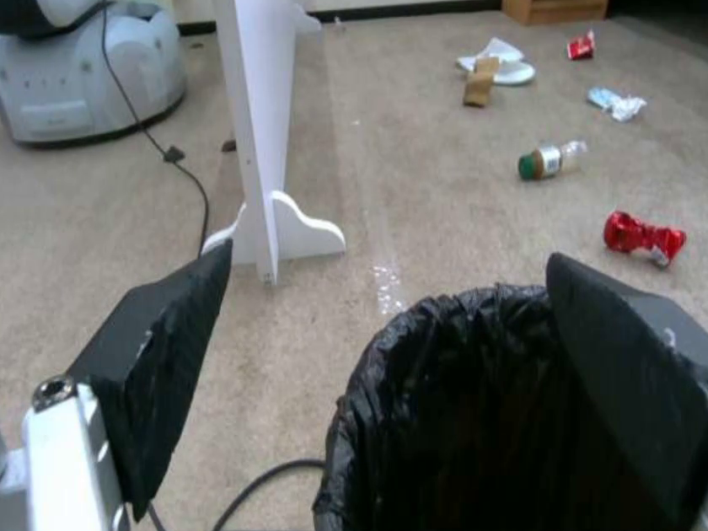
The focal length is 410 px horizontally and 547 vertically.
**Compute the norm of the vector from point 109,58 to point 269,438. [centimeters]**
106.7 cm

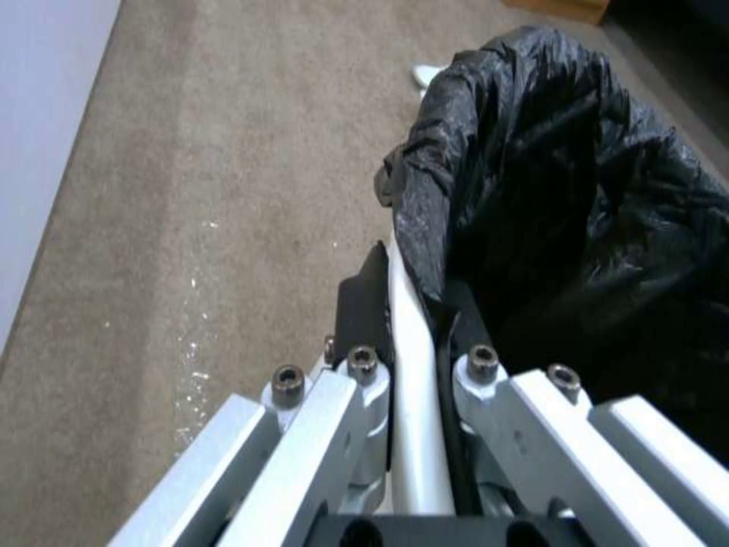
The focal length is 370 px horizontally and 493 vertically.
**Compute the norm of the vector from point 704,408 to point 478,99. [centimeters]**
17.2 cm

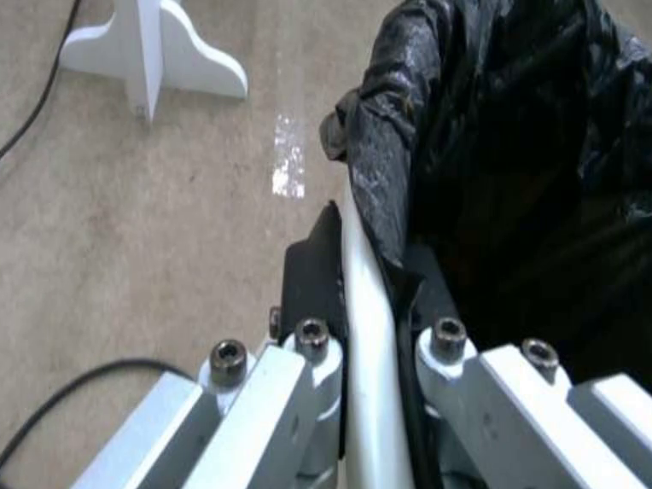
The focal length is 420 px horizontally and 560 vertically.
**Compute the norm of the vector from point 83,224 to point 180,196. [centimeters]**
12.1 cm

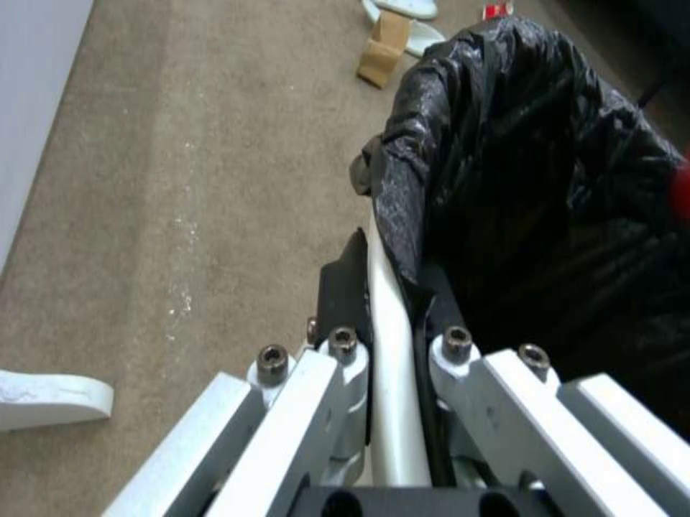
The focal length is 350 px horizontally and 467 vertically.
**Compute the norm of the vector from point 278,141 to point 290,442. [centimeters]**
65.2 cm

